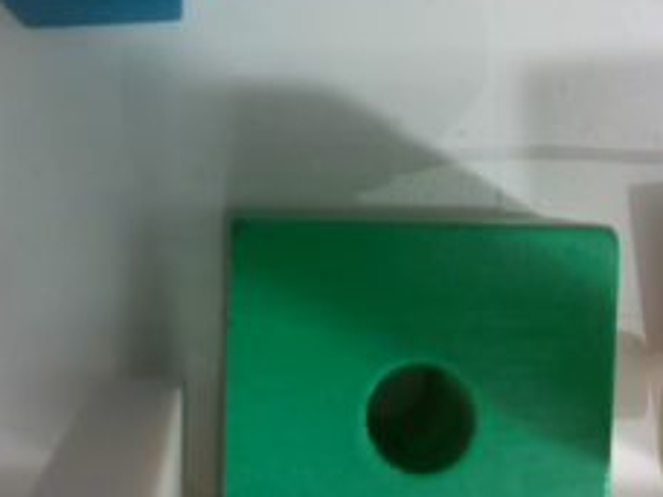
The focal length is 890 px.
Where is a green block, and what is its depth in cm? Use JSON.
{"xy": [379, 425], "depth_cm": 15.9}
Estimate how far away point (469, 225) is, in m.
0.136
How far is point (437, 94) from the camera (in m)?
0.167
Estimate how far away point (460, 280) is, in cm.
13.6
